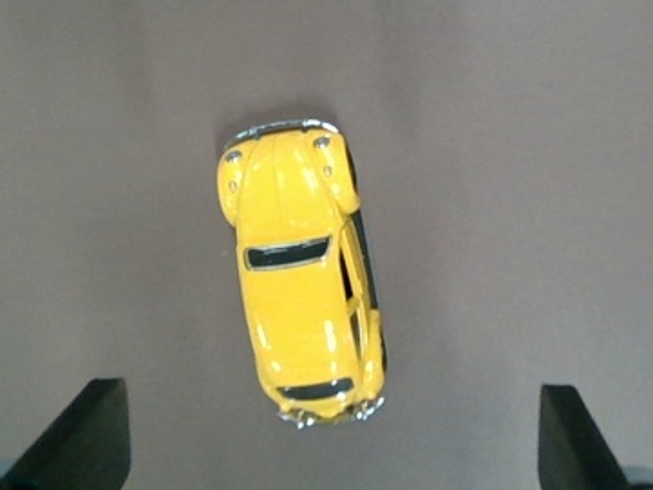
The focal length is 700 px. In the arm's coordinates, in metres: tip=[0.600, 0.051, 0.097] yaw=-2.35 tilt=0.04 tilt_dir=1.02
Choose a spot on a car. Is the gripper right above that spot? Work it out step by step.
Car: pixel (304, 270)
Going straight down, the gripper lands at: (361, 289)
Gap right in the image ≈ -0.017 m
Gap up in the image ≈ 0.010 m
Image right, in the arm's axes = (cos(yaw), sin(yaw)) = (cos(-2.35), sin(-2.35)) = (-0.703, -0.711)
Image up, in the arm's axes = (-sin(yaw), cos(yaw)) = (0.711, -0.703)
Move = gap right × image right + gap up × image up = -0.017 × (-0.703, -0.711) + 0.010 × (0.711, -0.703) = (0.019, 0.005) m
Target = tip + move = (0.600, 0.051) + (0.019, 0.005) = (0.619, 0.056) m
Length of the move = √(0.019² + 0.005²) = 0.01965 m
Lined up (within 0.02 m)? 0.01965 < 0.02, so yes
